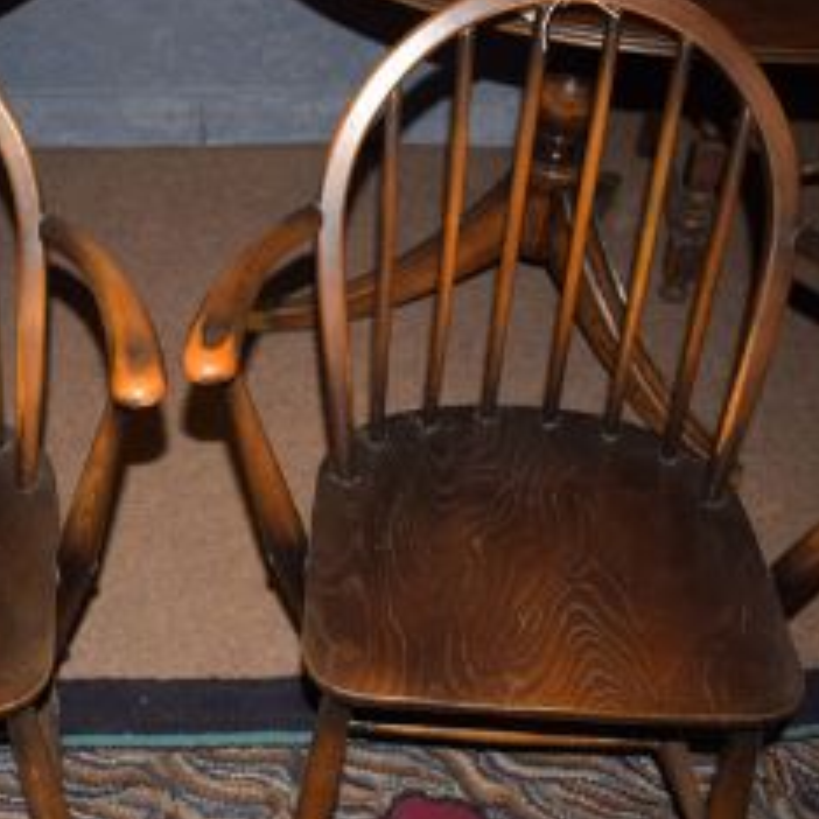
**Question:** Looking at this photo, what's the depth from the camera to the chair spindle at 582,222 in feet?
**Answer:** 5.3

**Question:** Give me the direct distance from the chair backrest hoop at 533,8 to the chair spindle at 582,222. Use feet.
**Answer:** 0.6

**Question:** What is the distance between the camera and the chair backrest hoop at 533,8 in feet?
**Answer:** 5.2

